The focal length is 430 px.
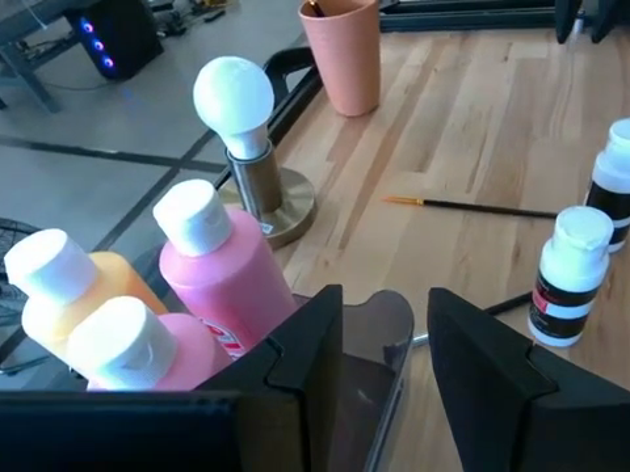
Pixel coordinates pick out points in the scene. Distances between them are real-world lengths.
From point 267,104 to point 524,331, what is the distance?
24.5 centimetres

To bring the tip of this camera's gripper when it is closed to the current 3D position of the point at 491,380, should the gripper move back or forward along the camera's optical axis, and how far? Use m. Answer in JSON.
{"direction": "back", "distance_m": 0.041}

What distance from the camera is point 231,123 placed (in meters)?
0.316

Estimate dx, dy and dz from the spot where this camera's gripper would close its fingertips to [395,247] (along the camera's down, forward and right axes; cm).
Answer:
(-1.1, 24.6, 4.9)

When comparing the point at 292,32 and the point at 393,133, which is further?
the point at 292,32

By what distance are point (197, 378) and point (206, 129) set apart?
2.378 m

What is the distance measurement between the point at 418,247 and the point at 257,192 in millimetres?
144

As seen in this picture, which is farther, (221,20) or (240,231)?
(221,20)

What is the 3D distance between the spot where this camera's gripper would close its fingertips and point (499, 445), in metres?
0.047

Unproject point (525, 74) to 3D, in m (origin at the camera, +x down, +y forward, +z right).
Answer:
(-0.196, 0.492, 0.254)

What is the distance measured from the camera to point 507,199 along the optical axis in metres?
0.360

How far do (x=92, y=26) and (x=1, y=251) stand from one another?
7.253ft

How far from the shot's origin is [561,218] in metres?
0.211

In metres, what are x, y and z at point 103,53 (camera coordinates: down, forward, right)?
(-1.260, 3.034, -1.452)

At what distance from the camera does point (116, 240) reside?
6.126ft

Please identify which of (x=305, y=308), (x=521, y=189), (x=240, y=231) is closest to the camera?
(x=305, y=308)

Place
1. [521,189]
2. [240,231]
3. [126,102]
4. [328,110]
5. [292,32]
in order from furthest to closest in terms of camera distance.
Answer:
1. [292,32]
2. [126,102]
3. [328,110]
4. [521,189]
5. [240,231]

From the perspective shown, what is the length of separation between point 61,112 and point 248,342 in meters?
3.385

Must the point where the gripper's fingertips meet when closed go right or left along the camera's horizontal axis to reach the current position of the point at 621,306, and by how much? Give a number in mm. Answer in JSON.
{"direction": "right", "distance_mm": 188}

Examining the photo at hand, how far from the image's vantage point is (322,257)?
14.48 inches

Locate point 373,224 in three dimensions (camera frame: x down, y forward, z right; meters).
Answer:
(-0.010, 0.380, 0.053)

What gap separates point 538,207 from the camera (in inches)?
13.60

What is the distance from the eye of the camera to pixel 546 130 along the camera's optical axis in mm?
411

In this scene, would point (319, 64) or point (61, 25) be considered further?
point (61, 25)

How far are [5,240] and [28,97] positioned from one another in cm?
264.1

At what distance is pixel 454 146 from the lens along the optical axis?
43.0 cm

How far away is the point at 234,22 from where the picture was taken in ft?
11.692
